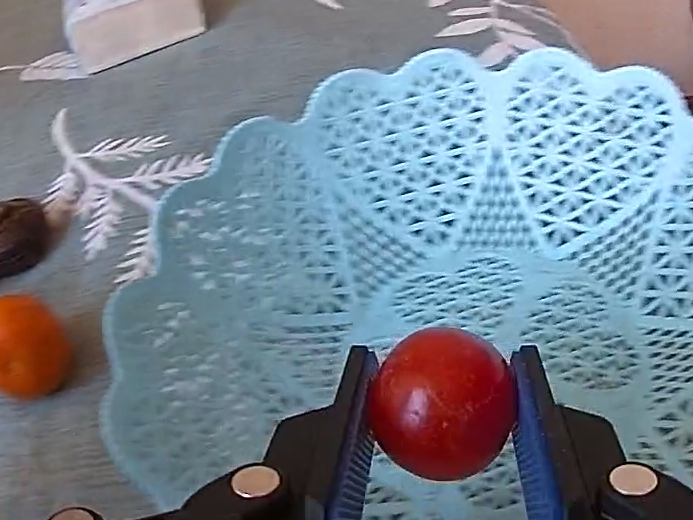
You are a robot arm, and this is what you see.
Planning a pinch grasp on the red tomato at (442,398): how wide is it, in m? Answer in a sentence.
The red tomato at (442,398) measures 0.026 metres across.

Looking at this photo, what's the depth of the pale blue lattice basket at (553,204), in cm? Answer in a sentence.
Relative to the camera, the pale blue lattice basket at (553,204) sits at a depth of 23.5 centimetres.

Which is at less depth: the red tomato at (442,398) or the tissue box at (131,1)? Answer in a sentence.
Of the tissue box at (131,1) and the red tomato at (442,398), the one nearer the lens is the red tomato.

